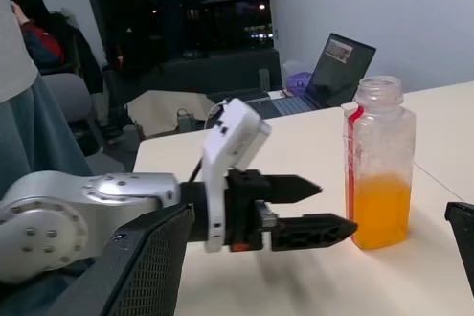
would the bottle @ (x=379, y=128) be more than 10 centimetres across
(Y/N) N
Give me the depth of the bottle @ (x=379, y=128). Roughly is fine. 32 centimetres from the camera.
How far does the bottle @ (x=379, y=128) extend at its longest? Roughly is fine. About 16 centimetres, I think.
